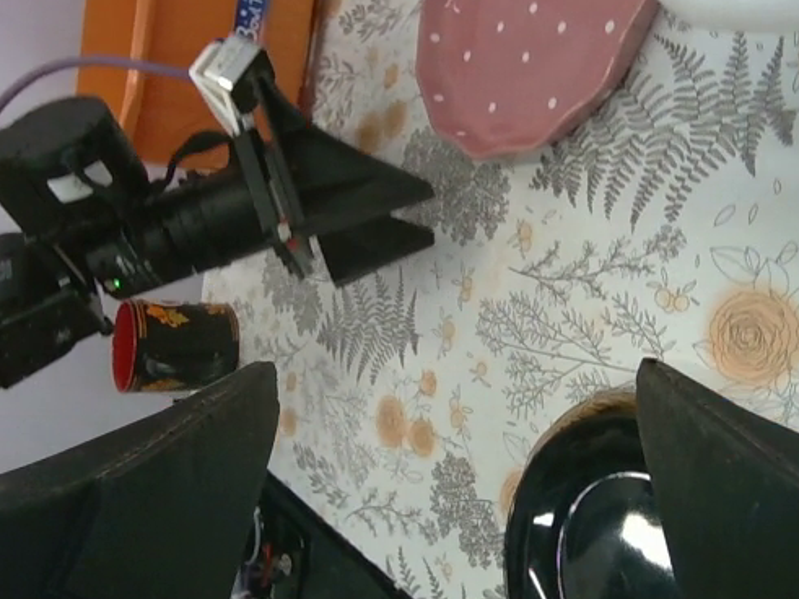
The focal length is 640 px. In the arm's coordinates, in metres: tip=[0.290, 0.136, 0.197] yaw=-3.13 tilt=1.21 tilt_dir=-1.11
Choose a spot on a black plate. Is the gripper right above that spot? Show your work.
Black plate: pixel (589, 585)
Where the gripper would land: (796, 374)
Error right in the picture: about -0.094 m
Error up in the picture: about -0.102 m
Picture right, in the arm's axes = (cos(yaw), sin(yaw)) = (cos(-3.13), sin(-3.13)) = (-1.000, -0.012)
Picture up, in the arm's axes = (-sin(yaw), cos(yaw)) = (0.012, -1.000)
Move = error right * picture right + error up * picture up = -0.094 * (-1.000, -0.012) + (-0.102) * (0.012, -1.000) = (0.093, 0.103) m
Target = tip + move = (0.290, 0.136) + (0.093, 0.103) = (0.383, 0.239) m
Distance to move = sqrt(0.093^2 + 0.103^2) = 0.139 m
Lined up (within 0.02 m)? 0.139 >= 0.02, so no
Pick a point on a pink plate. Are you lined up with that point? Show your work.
Pink plate: pixel (539, 8)
Where the gripper would land: (796, 374)
Error right in the picture: about -0.127 m
Error up in the picture: about 0.218 m
Picture right, in the arm's axes = (cos(yaw), sin(yaw)) = (cos(-3.13), sin(-3.13)) = (-1.000, -0.012)
Picture up, in the arm's axes = (-sin(yaw), cos(yaw)) = (0.012, -1.000)
Move = error right * picture right + error up * picture up = -0.127 * (-1.000, -0.012) + 0.218 * (0.012, -1.000) = (0.130, -0.216) m
Target = tip + move = (0.290, 0.136) + (0.130, -0.216) = (0.420, -0.080) m
Distance to move = sqrt(0.130^2 + (-0.216)^2) = 0.252 m
Lined up (within 0.02 m)? 0.252 >= 0.02, so no
